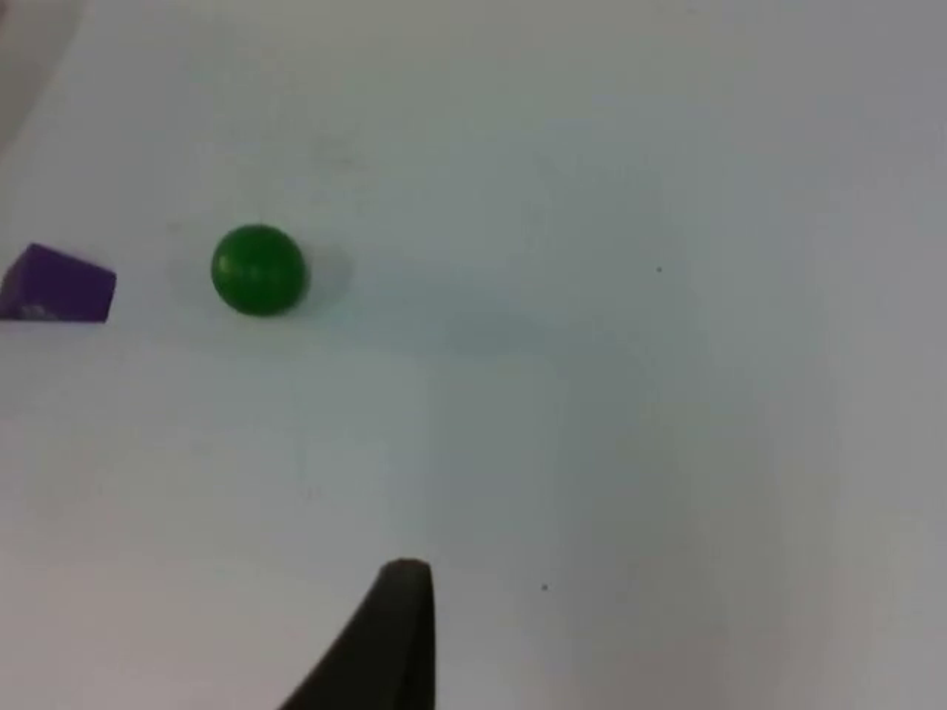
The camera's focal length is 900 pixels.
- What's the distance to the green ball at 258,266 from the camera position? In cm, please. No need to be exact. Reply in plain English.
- The distance between the lens and the green ball at 258,266 is 42 centimetres.
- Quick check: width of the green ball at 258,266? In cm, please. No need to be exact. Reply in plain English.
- The width across the green ball at 258,266 works out to 4 centimetres.
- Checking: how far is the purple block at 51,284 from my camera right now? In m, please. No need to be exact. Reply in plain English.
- In this image, the depth of the purple block at 51,284 is roughly 0.44 metres.
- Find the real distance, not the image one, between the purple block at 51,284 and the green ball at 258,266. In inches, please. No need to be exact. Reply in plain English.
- The vector from the purple block at 51,284 to the green ball at 258,266 has a length of 4 inches.
